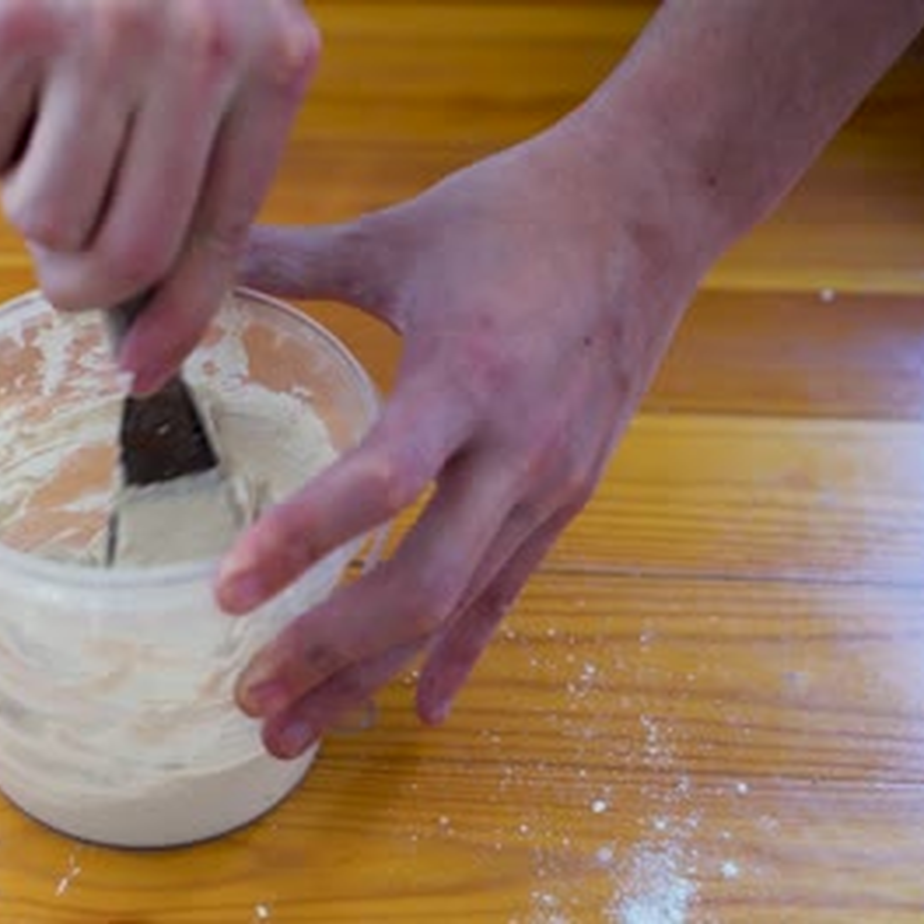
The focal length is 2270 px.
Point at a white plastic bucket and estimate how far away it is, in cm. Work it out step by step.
Pixel: (68, 621)
Edges: (40, 299), (138, 845)
Apparent span = sqrt((138 - 40)**2 + (845 - 299)**2) = 555 px
True span ~ 15.0 cm
Distance from the camera = focal length * true span / apparent span = 2270 * 15.0 / 555 = 61.4 cm
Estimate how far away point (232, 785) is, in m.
0.62
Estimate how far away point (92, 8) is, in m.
0.48
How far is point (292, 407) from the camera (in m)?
0.66
